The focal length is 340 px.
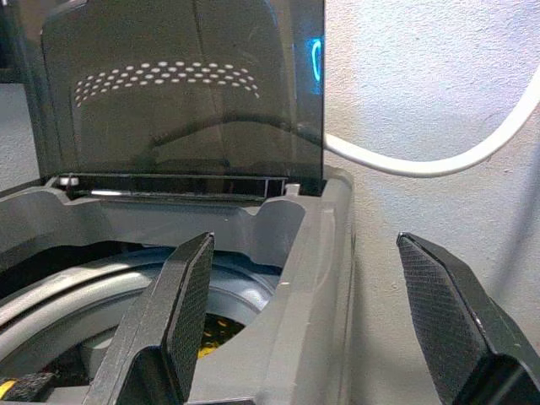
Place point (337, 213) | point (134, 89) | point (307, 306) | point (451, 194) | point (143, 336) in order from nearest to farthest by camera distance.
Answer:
point (143, 336)
point (307, 306)
point (337, 213)
point (134, 89)
point (451, 194)

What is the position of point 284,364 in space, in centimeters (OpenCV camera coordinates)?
(0.7, 7.9, 16.1)

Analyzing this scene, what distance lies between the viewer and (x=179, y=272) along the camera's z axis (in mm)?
83

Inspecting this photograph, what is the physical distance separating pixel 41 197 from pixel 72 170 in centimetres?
5.7

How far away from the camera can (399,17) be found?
0.48 m

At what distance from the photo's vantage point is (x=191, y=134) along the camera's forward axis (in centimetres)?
44.3

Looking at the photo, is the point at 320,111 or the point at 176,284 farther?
the point at 320,111

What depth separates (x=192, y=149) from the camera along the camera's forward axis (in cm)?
44.9

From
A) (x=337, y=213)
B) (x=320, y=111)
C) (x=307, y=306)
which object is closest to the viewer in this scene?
(x=307, y=306)

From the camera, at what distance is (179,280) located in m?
0.08

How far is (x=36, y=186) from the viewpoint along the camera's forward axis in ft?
1.66

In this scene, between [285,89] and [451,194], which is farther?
[451,194]

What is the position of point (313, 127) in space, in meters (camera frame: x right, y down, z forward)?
(0.050, -0.079, 0.386)

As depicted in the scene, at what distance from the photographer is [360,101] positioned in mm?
528

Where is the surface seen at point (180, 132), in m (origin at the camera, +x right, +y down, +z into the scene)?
(-0.117, -0.087, 0.447)

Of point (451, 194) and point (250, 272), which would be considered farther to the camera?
point (451, 194)

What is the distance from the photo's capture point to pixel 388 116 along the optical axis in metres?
0.52

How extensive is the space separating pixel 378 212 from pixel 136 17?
17.40 inches

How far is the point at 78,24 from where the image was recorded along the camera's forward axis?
1.442 ft

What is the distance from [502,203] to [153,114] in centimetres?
51.5

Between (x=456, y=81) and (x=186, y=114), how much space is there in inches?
15.05

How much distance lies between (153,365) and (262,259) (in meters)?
0.35

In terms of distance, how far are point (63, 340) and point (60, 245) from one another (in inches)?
5.45
